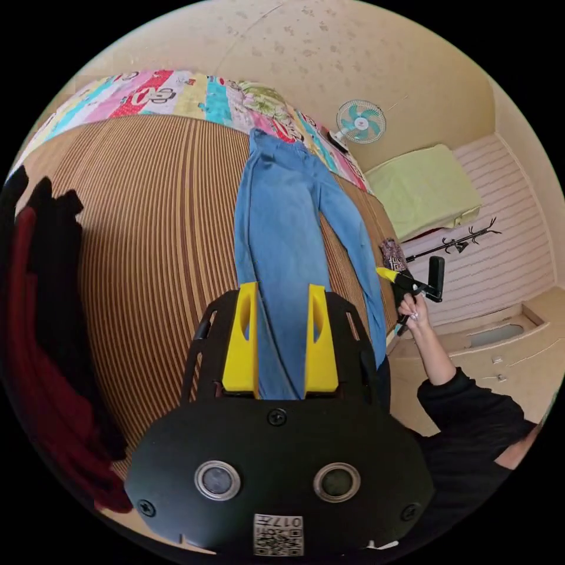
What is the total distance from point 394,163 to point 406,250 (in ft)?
3.514

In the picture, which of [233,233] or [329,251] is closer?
[233,233]

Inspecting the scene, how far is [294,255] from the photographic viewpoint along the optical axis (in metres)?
0.335

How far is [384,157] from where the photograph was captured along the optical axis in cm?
126.5

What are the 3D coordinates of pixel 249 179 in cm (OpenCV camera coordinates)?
(-7.5, -23.6, 31.5)

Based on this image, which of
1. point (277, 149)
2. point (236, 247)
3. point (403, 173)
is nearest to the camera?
point (236, 247)

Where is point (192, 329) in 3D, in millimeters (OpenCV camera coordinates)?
(-123, 55, 201)

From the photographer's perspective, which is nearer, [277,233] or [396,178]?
[277,233]

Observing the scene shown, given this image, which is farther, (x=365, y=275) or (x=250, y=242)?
(x=365, y=275)

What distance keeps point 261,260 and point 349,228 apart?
322 millimetres

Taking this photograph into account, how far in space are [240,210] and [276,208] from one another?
0.093 m

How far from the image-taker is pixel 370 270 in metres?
0.473

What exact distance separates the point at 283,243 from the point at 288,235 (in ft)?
0.090

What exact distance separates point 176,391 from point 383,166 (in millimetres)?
2284

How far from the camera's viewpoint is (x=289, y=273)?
0.317 meters

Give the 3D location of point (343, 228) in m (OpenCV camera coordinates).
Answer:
(0.181, -0.182, 0.472)

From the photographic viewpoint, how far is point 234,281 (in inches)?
10.12

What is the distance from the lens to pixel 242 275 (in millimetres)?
260

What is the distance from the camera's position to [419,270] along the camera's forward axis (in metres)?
1.692

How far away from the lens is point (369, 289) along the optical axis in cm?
47.8

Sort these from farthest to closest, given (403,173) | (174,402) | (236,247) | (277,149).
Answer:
(403,173)
(277,149)
(236,247)
(174,402)

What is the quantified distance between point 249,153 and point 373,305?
22.65 inches

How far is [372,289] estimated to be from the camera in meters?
0.477
